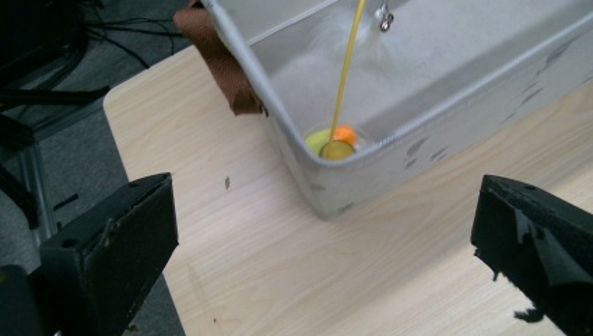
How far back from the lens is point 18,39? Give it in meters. 1.186
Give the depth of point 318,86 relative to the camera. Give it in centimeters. 39.0
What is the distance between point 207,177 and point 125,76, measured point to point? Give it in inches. 44.4
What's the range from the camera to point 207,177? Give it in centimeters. 37.4
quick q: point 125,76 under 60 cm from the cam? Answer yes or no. No
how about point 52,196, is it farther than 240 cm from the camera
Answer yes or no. No
